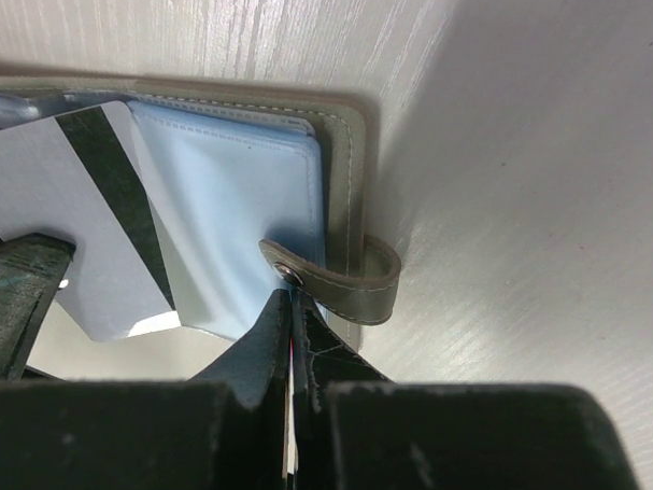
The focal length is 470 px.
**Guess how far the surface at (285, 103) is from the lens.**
It's roughly 105mm from the lens.

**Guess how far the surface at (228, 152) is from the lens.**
It's roughly 113mm from the lens.

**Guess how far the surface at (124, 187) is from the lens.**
It's roughly 129mm from the lens.

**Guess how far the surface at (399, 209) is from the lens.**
It's roughly 120mm from the lens.

